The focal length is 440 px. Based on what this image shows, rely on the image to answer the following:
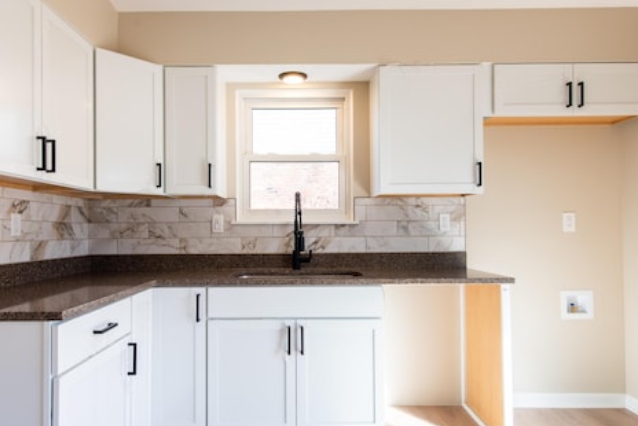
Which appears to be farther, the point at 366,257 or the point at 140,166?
the point at 366,257

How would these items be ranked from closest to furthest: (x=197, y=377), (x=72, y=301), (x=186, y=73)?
1. (x=72, y=301)
2. (x=197, y=377)
3. (x=186, y=73)

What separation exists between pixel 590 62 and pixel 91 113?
2686 mm

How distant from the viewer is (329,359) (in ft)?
7.04

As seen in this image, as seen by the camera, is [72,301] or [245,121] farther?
[245,121]

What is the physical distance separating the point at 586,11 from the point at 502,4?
48 cm

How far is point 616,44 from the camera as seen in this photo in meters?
2.65

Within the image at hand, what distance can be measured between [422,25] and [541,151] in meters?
1.09

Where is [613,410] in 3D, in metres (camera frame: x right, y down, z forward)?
(1.82, 1.23, 2.80)

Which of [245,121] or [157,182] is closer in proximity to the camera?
[157,182]

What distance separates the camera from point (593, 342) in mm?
2864

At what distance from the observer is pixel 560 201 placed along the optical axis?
2.89m

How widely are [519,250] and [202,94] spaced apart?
216cm

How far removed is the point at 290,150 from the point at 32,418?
6.76 ft

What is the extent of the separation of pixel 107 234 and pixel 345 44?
183 centimetres

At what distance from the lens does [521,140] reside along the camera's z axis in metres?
2.88

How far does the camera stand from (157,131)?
2386 mm

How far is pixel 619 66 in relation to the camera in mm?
2628

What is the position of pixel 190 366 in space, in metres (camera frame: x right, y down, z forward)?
(-0.64, 0.77, 2.09)

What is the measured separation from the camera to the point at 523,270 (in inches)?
113

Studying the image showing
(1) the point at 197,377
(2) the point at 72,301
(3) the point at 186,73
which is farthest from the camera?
(3) the point at 186,73

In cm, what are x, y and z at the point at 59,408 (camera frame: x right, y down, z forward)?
(-78, 59, 123)

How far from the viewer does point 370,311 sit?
2173 millimetres
